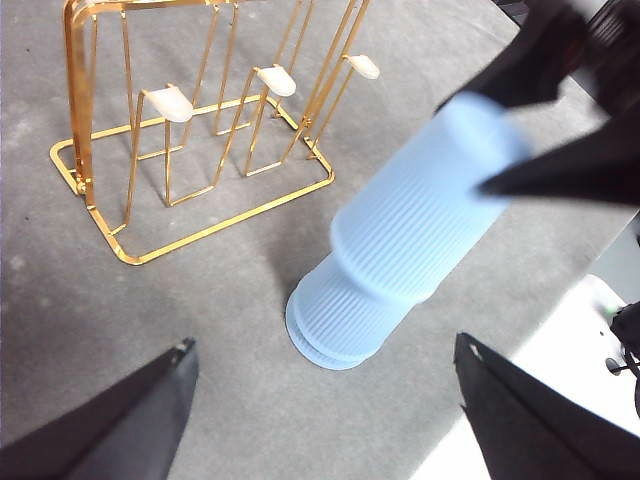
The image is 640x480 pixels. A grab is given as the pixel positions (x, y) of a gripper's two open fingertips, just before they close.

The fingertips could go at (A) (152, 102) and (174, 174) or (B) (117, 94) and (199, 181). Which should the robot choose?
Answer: A

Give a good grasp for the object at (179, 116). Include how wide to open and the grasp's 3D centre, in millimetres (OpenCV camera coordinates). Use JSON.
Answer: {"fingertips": [[142, 151], [187, 123]], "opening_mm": 38, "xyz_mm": [-100, -65, 284]}

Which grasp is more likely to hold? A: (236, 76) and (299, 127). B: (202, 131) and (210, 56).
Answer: A

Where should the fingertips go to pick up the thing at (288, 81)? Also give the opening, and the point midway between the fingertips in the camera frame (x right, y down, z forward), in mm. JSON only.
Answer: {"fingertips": [[217, 72], [304, 140]], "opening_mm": 81, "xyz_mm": [-48, -98, 333]}

